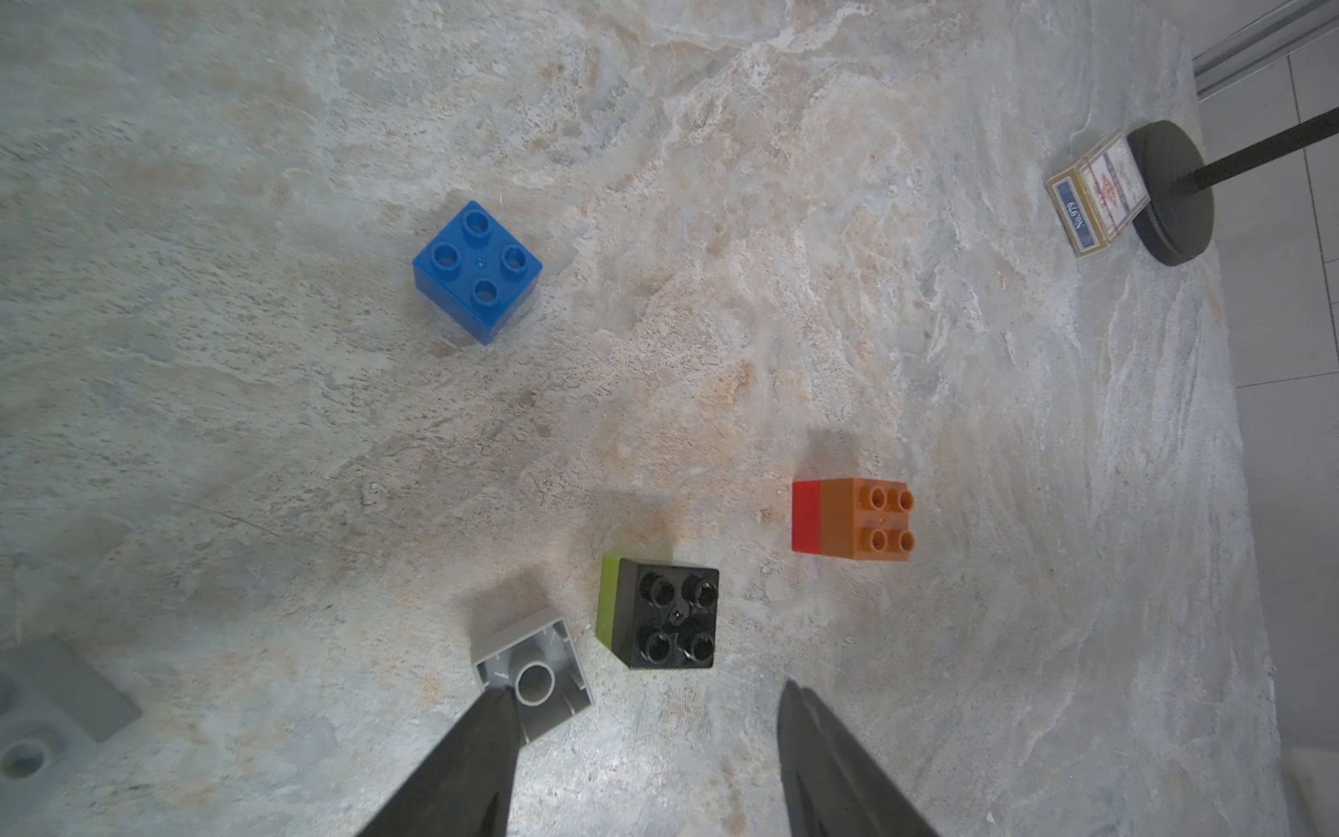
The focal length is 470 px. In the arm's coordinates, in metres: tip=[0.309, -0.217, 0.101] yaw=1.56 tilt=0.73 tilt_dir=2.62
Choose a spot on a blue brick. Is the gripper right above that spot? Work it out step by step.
Blue brick: pixel (478, 272)
Where the gripper would land: (569, 633)
Error right in the picture ≈ -0.034 m
Error up in the picture ≈ 0.113 m
Picture right, in the arm's axes = (cos(yaw), sin(yaw)) = (cos(1.56), sin(1.56)) = (0.011, 1.000)
Picture up, in the arm's axes = (-sin(yaw), cos(yaw)) = (-1.000, 0.011)
Move = error right × picture right + error up × picture up = -0.034 × (0.011, 1.000) + 0.113 × (-1.000, 0.011) = (-0.113, -0.033) m
New position = tip + move = (0.309, -0.217) + (-0.113, -0.033) = (0.196, -0.250) m
Length of the move = √((-0.113)² + (-0.033)²) = 0.118 m
Lined up (within 0.02 m)? 0.118 ≥ 0.02, so no
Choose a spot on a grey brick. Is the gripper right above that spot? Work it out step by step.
Grey brick: pixel (533, 669)
Where the gripper would land: (569, 633)
Error right in the picture ≈ -0.011 m
Error up in the picture ≈ -0.011 m
Picture right, in the arm's axes = (cos(yaw), sin(yaw)) = (cos(1.56), sin(1.56)) = (0.011, 1.000)
Picture up, in the arm's axes = (-sin(yaw), cos(yaw)) = (-1.000, 0.011)
Move = error right × picture right + error up × picture up = -0.011 × (0.011, 1.000) + (-0.011) × (-1.000, 0.011) = (0.011, -0.011) m
New position = tip + move = (0.309, -0.217) + (0.011, -0.011) = (0.320, -0.228) m
Length of the move = √(0.011² + (-0.011)²) = 0.016 m
Lined up (within 0.02 m)? 0.016 < 0.02, so yes
